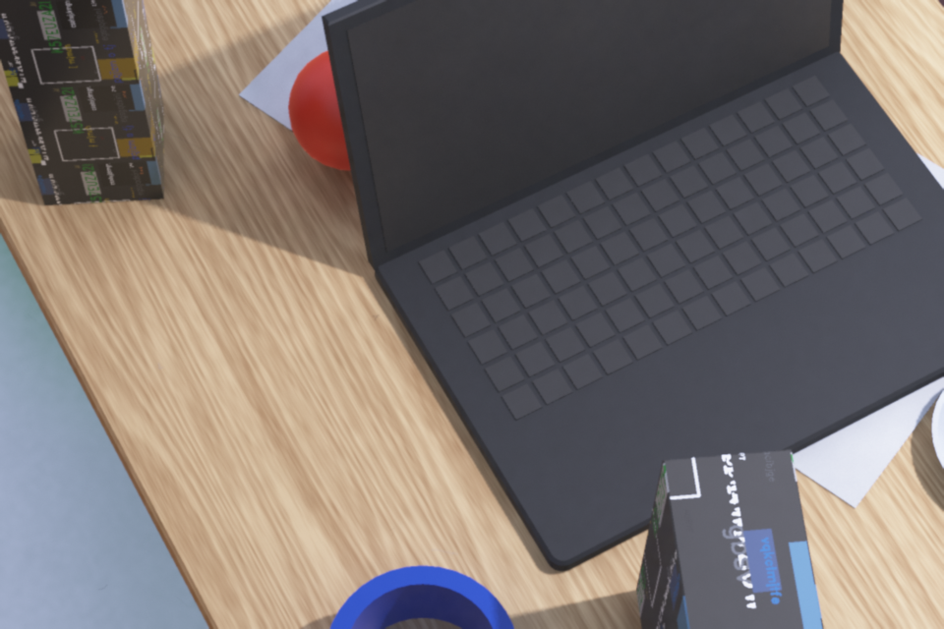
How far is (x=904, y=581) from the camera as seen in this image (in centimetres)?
117.6

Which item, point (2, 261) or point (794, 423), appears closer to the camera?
point (794, 423)

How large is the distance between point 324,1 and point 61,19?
0.842 ft

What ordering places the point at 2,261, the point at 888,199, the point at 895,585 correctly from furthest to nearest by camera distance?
the point at 2,261 → the point at 888,199 → the point at 895,585

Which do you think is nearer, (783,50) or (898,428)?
(898,428)

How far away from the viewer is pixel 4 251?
219.4 centimetres

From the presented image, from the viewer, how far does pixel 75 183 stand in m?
1.26

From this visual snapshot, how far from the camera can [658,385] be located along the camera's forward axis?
1.22m

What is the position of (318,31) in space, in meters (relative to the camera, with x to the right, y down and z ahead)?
(-0.092, -0.168, 1.337)

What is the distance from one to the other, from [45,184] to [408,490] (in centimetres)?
27.2

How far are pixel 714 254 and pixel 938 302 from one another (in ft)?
0.41

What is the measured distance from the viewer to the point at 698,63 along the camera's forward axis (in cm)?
126.4

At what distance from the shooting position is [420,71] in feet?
3.79

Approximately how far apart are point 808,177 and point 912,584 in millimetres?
246

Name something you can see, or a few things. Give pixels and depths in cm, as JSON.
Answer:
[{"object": "laptop", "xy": [637, 235], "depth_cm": 125.9}]

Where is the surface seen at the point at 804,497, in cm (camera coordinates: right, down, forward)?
(17.8, 9.8, 119.9)

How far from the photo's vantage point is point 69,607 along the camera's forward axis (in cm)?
201.9

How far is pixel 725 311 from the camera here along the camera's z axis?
123.7 centimetres
